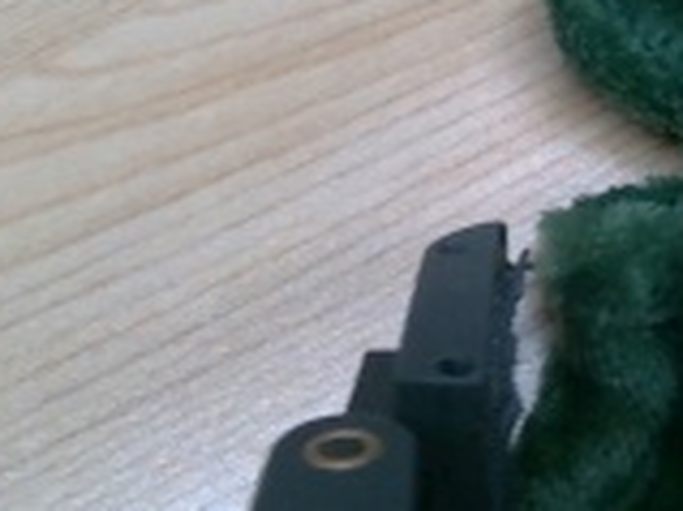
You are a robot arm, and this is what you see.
(1) Pixel <401, 298> and pixel <509, 62>: distance? (in centimeters) Roughly is fine.
Solution: 4 cm
(2) Depth to pixel <251, 148>, please. (in centimeters) Roughly is fine.
Solution: 12 cm
(3) Could you estimate how far pixel <513, 122> is from the camera? (in centimeters) Roughly is fine.
Solution: 12 cm
(4) How far is pixel <509, 62> from where the picture was taken? (in centimeters) Roughly is fine.
Solution: 13 cm
